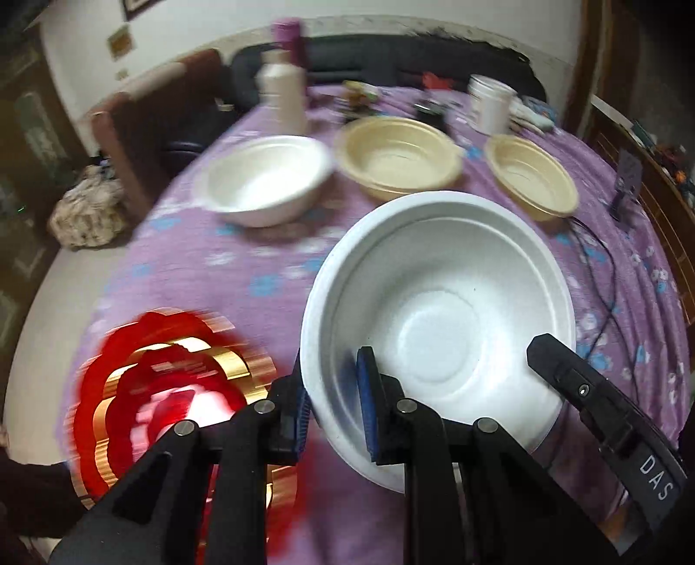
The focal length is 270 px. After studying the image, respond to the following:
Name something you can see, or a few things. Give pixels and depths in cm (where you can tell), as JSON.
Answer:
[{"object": "white tub", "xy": [491, 101], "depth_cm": 33.3}, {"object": "purple flask", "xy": [286, 34]}, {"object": "purple tablecloth", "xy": [208, 270], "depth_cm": 25.8}, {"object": "chair", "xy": [143, 130], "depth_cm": 86.3}, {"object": "white bottle", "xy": [282, 93], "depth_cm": 32.7}, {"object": "black cable", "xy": [614, 270]}]

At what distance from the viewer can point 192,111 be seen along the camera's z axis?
3.670 ft

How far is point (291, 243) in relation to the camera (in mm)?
277

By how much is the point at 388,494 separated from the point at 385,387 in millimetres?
124

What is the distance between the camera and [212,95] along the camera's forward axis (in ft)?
3.98

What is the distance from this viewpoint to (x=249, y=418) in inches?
2.83

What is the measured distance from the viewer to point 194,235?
0.935 ft

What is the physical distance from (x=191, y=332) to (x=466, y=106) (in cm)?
67.3

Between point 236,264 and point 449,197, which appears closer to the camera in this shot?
point 449,197

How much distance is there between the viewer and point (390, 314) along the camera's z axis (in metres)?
0.15

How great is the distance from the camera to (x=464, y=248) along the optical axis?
0.13 m

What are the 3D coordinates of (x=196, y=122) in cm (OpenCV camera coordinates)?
(-73.8, -86.4, 110.2)

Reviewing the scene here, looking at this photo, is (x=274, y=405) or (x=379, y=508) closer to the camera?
(x=274, y=405)

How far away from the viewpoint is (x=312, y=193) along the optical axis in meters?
0.27

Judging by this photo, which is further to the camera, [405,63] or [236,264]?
[405,63]

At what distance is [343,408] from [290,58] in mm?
555

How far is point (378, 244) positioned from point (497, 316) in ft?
0.27

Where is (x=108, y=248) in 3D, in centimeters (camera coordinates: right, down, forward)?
(-163.8, -26.4, 141.1)
